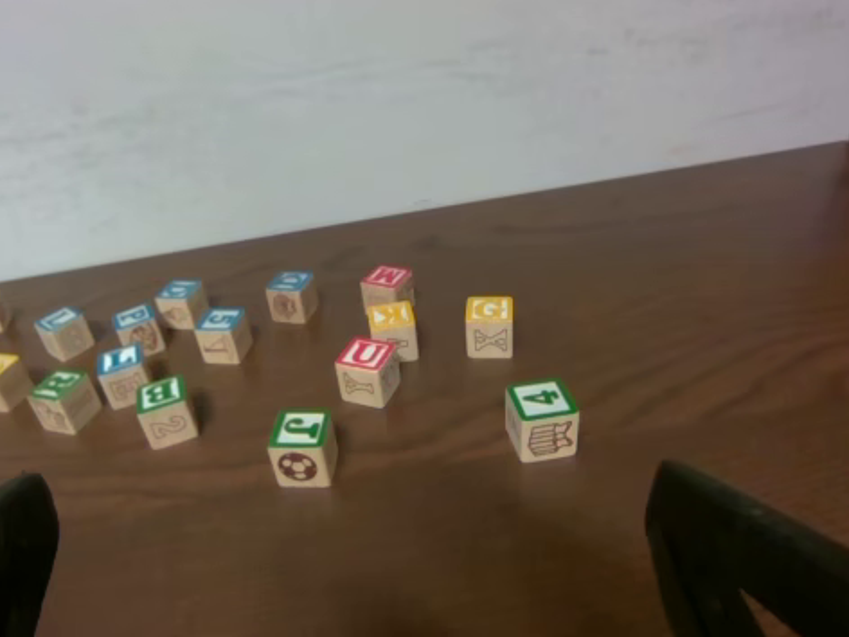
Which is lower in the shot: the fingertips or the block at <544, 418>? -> The fingertips.
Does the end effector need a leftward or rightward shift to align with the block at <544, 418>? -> Right.
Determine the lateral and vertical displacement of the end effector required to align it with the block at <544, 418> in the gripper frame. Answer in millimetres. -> Right by 104 millimetres / down by 103 millimetres.
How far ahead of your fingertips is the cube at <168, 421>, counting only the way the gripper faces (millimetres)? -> About 225 millimetres.
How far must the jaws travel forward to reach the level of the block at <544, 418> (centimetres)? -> About 18 centimetres.
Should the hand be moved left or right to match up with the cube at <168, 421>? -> Left.
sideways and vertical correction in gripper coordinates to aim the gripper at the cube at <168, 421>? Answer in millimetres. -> Left by 107 millimetres / down by 140 millimetres.
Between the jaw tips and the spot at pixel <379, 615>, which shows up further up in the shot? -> The jaw tips.
